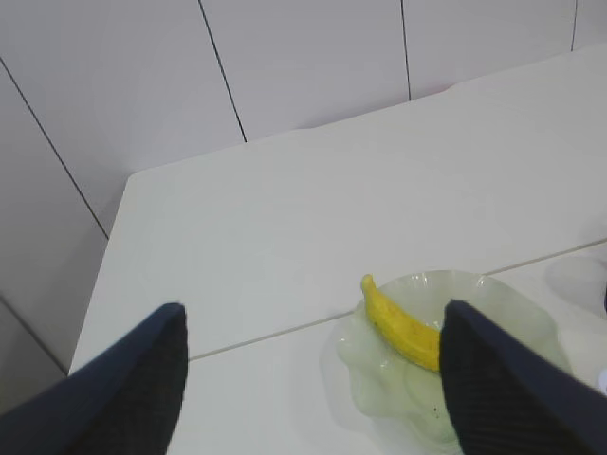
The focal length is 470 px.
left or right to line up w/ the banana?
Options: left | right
right
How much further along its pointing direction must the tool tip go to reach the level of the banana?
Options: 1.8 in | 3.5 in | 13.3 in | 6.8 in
13.3 in
